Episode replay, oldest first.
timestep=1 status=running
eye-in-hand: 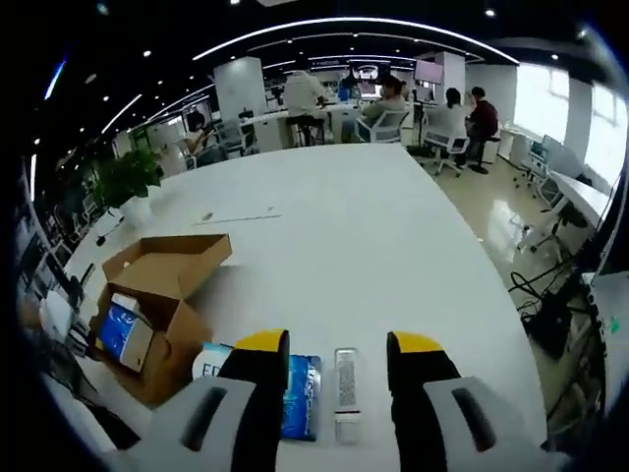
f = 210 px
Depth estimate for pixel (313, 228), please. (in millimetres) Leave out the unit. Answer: 454
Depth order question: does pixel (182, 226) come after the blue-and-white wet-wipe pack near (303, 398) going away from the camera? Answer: yes
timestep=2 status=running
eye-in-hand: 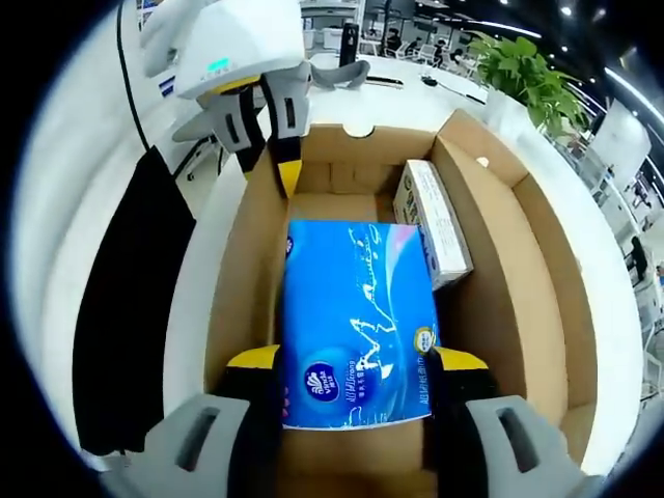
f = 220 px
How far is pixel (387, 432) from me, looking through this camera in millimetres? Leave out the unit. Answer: 126
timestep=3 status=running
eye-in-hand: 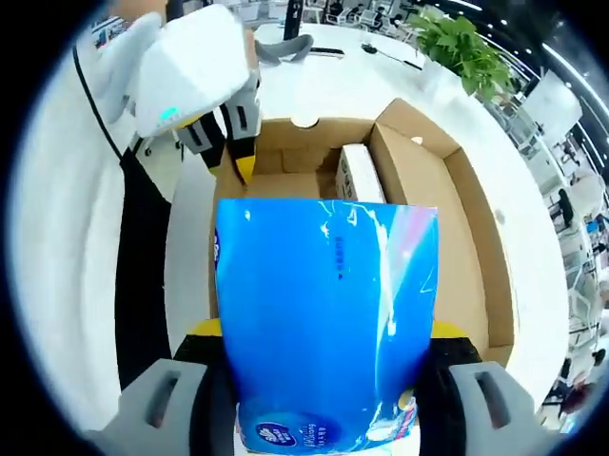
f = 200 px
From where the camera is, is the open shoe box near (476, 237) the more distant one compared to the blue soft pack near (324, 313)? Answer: yes
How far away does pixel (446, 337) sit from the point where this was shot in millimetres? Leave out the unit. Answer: 73
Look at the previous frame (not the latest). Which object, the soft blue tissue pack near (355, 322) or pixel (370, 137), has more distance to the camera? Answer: pixel (370, 137)
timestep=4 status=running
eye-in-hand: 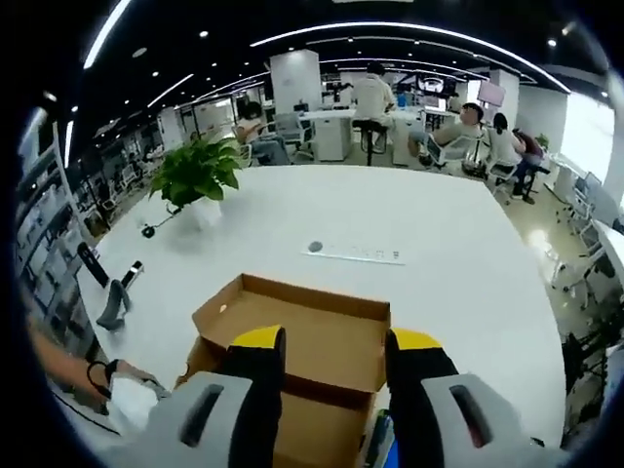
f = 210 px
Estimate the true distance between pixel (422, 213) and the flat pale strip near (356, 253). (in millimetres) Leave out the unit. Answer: 295
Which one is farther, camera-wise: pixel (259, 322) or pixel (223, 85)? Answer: pixel (223, 85)
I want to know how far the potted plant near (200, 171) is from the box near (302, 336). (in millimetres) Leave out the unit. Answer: 570
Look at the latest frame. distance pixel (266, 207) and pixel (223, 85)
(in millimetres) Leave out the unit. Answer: 5917
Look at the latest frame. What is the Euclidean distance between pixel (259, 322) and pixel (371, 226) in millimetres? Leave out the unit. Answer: 415
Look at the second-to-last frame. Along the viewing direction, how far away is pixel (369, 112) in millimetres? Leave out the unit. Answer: 347
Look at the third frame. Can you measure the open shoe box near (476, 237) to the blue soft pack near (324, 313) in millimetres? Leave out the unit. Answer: 256
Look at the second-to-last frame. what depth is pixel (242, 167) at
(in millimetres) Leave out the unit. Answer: 186
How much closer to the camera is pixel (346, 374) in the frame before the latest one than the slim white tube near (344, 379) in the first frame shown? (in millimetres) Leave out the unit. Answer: 120
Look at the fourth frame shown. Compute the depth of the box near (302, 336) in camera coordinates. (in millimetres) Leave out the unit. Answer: 301
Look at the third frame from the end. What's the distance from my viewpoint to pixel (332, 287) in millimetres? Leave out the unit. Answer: 124
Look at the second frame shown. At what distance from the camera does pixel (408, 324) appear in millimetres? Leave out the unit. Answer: 118
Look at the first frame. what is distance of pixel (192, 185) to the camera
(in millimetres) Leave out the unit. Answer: 796
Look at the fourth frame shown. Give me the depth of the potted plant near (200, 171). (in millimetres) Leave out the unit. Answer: 534
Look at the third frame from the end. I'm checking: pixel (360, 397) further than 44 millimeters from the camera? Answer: yes
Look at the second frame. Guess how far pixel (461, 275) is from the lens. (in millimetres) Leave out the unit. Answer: 134
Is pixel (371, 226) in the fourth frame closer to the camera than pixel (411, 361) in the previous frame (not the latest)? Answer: no
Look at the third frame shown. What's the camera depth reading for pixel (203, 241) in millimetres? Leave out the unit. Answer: 210
